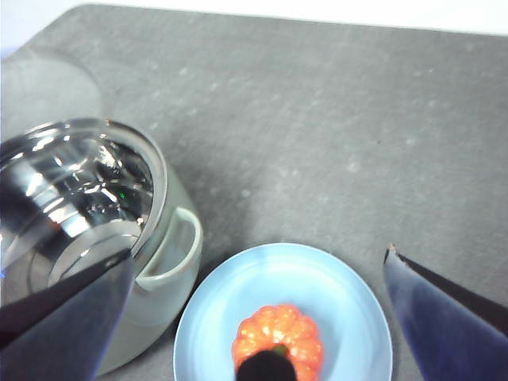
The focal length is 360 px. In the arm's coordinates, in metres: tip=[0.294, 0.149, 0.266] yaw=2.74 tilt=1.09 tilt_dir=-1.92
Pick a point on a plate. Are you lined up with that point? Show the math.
Plate: pixel (350, 301)
Going straight down, the gripper lands: below the picture
Error right in the picture ~ 0.068 m
Error up in the picture ~ 0.084 m
Picture right, in the arm's axes = (cos(yaw), sin(yaw)) = (cos(2.74), sin(2.74)) = (-0.920, 0.391)
Picture up, in the arm's axes = (-sin(yaw), cos(yaw)) = (-0.391, -0.920)
Move = error right * picture right + error up * picture up = 0.068 * (-0.920, 0.391) + 0.084 * (-0.391, -0.920) = (-0.095, -0.051) m
Goal = tip + move = (0.294, 0.149) + (-0.095, -0.051) = (0.199, 0.098) m
Length of the move = sqrt((-0.095)**2 + (-0.051)**2) = 0.108 m
Lined up (within 0.02 m)? 0.108 >= 0.02, so no
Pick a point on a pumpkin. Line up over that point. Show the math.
Pumpkin: pixel (278, 341)
Going straight down, the gripper lands: below the picture
Error right in the picture ~ -0.003 m
Error up in the picture ~ 0.032 m
Picture right, in the arm's axes = (cos(yaw), sin(yaw)) = (cos(2.74), sin(2.74)) = (-0.920, 0.391)
Picture up, in the arm's axes = (-sin(yaw), cos(yaw)) = (-0.391, -0.920)
Move = error right * picture right + error up * picture up = -0.003 * (-0.920, 0.391) + 0.032 * (-0.391, -0.920) = (-0.010, -0.031) m
Goal = tip + move = (0.294, 0.149) + (-0.010, -0.031) = (0.284, 0.118) m
Length of the move = sqrt((-0.010)**2 + (-0.031)**2) = 0.033 m
Lined up before the move (within 0.02 m)? 0.033 >= 0.02, so no
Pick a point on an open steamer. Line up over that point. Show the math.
Open steamer: pixel (71, 198)
Going straight down, the gripper lands: below the picture
Error right in the picture ~ -0.244 m
Error up in the picture ~ 0.203 m
Picture right, in the arm's axes = (cos(yaw), sin(yaw)) = (cos(2.74), sin(2.74)) = (-0.920, 0.391)
Picture up, in the arm's axes = (-sin(yaw), cos(yaw)) = (-0.391, -0.920)
Move = error right * picture right + error up * picture up = -0.244 * (-0.920, 0.391) + 0.203 * (-0.391, -0.920) = (0.145, -0.282) m
Goal = tip + move = (0.294, 0.149) + (0.145, -0.282) = (0.439, -0.133) m
Length of the move = sqrt(0.145**2 + (-0.282)**2) = 0.317 m
Lined up before the move (within 0.02 m)? 0.317 >= 0.02, so no
